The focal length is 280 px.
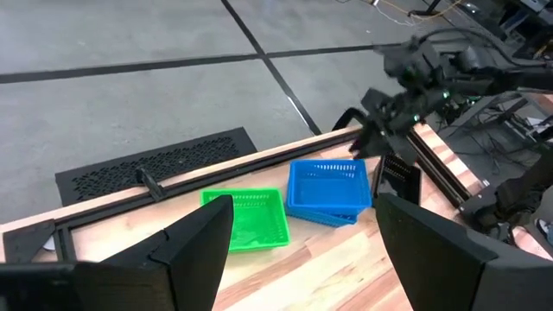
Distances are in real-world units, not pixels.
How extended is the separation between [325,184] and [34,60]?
1.993 m

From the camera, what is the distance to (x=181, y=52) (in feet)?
6.961

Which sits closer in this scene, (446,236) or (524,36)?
(446,236)

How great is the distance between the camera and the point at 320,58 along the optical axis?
106.73 inches

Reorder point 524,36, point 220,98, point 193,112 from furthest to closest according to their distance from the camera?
point 524,36 → point 220,98 → point 193,112

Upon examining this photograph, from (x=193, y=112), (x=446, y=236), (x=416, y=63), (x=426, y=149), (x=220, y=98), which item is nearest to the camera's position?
(x=446, y=236)

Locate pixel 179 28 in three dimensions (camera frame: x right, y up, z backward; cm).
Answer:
(-82.0, 106.8, -227.7)

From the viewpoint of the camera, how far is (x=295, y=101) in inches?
86.91

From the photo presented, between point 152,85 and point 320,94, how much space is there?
1297 mm

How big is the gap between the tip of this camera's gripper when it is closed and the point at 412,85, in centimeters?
44.1

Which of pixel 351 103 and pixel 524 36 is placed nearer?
pixel 351 103

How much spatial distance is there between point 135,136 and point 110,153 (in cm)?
16.6

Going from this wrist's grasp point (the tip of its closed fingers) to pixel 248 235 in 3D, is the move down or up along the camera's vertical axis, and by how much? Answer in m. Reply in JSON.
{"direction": "down", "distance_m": 0.133}

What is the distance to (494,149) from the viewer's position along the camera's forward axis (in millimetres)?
2556

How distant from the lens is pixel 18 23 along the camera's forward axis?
1.791 m

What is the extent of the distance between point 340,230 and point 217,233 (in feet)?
1.908

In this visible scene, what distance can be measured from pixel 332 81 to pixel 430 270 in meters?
2.611

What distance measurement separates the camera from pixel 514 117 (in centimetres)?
276.6

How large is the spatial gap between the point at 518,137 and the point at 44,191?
381.7cm

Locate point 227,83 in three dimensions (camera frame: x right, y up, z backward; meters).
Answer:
(-0.384, 0.558, -2.079)

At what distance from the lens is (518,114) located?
2.826 m

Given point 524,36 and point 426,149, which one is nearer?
point 426,149

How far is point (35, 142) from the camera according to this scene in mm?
1388

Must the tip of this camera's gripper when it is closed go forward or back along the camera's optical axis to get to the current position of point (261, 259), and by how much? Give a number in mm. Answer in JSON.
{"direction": "forward", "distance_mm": 425}

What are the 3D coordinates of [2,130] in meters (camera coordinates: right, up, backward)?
(-1.374, 0.141, -1.375)

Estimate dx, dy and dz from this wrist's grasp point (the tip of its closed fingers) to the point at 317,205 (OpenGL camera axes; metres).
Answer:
(0.066, -0.074, -0.448)

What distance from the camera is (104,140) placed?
151.3 cm
